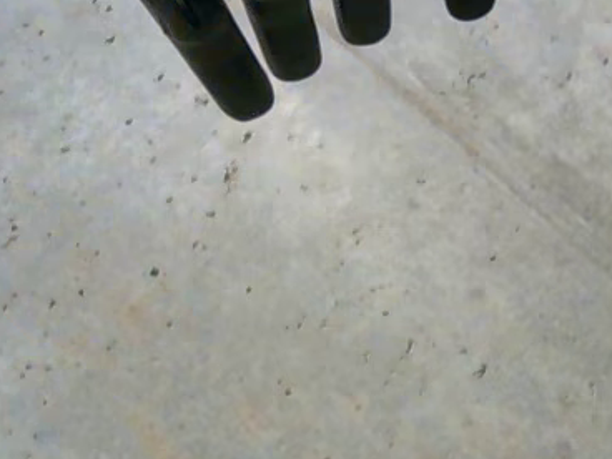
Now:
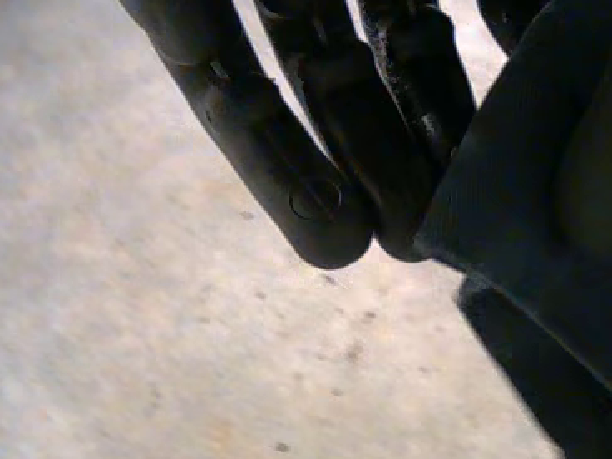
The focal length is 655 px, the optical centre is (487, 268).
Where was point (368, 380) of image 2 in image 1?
[244, 200]
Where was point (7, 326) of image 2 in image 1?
out of view
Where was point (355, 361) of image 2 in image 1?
[230, 182]
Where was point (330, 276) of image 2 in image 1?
[203, 99]
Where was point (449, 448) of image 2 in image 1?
[330, 263]
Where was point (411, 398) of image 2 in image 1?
[290, 216]
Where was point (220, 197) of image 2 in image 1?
[80, 21]
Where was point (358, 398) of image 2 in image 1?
[234, 219]
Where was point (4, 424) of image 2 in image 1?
out of view
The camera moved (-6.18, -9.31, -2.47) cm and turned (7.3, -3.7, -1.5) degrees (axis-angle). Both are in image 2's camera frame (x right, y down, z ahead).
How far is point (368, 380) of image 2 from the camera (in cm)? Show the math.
Match in image 1: (244, 200)
Lens distortion: small
Corrected for the turn = (244, 200) rotated by (-7.3, 3.7, 1.5) degrees = (293, 279)
Disparity in y = 279 - 380 = -101 px
Pixels from centre = 279 - 268 = 11 px
Depth = (focal length * move down - pixels from centre * move ahead) / disparity = (655 * (-9.31) - 11 * (-2.47)) / (-101) = (-6098.05 - (-27.17)) / (-101) = -6070.88 / (-101) = 60.1 cm
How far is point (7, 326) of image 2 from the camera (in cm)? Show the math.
Match in image 1: out of view, so can't triangulate
Estimated depth ≈ 67.9 cm
